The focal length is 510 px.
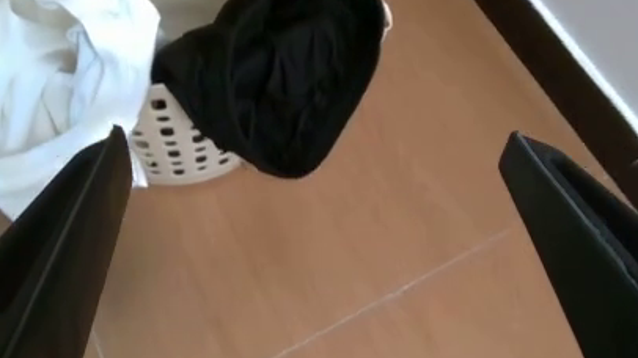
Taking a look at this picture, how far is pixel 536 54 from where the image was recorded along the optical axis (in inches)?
35.22

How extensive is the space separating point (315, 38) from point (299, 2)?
0.034 metres

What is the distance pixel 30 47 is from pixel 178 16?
0.426 m

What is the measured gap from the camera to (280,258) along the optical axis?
71.3 cm

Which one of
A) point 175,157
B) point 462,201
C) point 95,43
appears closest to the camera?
point 95,43

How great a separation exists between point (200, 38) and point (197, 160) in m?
0.252

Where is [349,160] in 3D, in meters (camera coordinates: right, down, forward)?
(0.046, -0.028, 0.788)

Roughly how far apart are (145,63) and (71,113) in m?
0.082

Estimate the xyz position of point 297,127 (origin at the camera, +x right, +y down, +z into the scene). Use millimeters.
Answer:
(-19, -44, 436)

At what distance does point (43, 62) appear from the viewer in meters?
0.414

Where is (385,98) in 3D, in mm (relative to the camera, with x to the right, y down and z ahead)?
(108, -133, 840)

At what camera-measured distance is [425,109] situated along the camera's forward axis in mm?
842

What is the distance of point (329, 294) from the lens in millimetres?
703

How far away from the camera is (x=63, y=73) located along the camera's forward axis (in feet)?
1.377

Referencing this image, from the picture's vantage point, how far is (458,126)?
33.05 inches

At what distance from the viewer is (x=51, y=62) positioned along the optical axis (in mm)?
417

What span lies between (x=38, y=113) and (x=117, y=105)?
0.082 meters

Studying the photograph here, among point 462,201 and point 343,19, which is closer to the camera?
point 343,19

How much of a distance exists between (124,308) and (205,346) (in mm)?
120

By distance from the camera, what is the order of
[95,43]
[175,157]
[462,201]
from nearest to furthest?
[95,43] < [175,157] < [462,201]

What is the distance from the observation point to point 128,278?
673mm

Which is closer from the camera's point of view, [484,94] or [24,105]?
[24,105]

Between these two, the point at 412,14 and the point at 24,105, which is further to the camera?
the point at 412,14
